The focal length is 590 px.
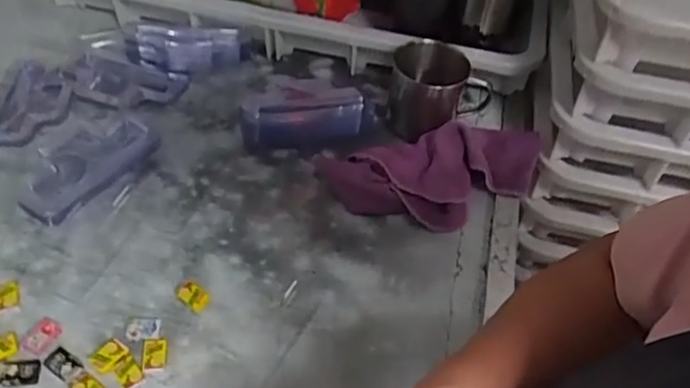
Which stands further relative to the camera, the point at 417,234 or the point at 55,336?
the point at 417,234

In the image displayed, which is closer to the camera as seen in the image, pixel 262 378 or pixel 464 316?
pixel 262 378

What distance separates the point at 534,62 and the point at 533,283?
33.4cm

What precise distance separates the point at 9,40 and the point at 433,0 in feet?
1.81

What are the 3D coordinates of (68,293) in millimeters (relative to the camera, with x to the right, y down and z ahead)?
(-235, 84, 503)

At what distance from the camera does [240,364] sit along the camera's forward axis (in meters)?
0.47

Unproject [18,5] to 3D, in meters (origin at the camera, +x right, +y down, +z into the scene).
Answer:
(-0.466, -0.268, 0.845)

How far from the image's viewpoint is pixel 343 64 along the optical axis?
2.514 ft

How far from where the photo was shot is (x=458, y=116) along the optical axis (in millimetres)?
664

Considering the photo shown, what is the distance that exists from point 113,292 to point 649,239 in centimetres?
41.2

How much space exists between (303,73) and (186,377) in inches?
16.01

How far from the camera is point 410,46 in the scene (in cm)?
64.6

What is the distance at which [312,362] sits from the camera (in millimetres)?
473

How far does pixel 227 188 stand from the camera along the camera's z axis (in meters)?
0.60

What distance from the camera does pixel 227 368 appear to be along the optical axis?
0.46 m

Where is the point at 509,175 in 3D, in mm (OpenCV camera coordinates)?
(173, -19, 621)

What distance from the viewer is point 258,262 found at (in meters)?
0.53

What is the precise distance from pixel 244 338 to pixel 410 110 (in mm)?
299

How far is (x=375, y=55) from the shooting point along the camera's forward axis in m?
0.71

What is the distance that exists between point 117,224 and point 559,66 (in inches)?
18.70

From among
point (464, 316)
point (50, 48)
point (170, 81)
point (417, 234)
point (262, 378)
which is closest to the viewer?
point (262, 378)

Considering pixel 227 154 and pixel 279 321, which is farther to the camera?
pixel 227 154

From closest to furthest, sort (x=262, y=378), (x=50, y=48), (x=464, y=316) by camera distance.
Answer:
(x=262, y=378) → (x=464, y=316) → (x=50, y=48)
